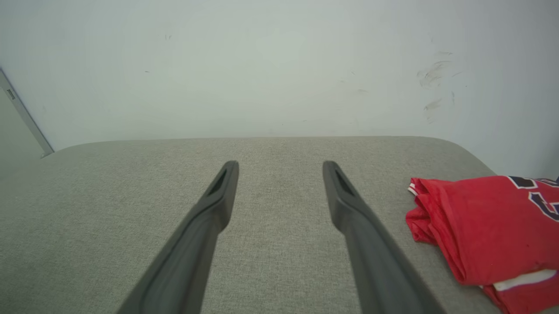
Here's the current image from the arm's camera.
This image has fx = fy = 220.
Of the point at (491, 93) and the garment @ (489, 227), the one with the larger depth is the point at (491, 93).
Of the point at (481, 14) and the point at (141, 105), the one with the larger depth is the point at (141, 105).
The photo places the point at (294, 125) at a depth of 0.692 m.
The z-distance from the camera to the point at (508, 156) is 0.650 m.
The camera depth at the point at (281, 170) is 0.395 m.
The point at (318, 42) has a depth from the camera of 0.563 m.
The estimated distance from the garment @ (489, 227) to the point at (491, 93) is 0.551 m.
